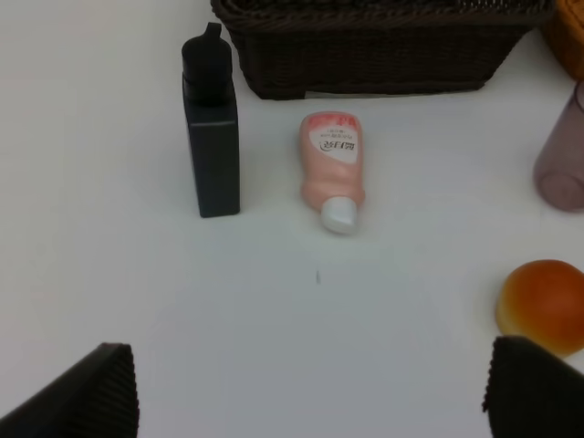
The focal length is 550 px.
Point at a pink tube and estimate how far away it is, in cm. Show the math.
Pixel: (332, 169)
Opposite edges: (304, 174), (361, 171)
Apparent size = √((361 - 304)² + (174 - 171)²) = 57 px
Real size ≈ 4.7 cm
Depth = focal length × real size / apparent size = 550 × 4.7 / 57 = 45.4 cm
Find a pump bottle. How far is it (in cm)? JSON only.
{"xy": [212, 137], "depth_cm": 37.5}
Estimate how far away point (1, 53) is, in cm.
53.8
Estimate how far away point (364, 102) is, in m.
0.538
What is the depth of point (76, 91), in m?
0.517
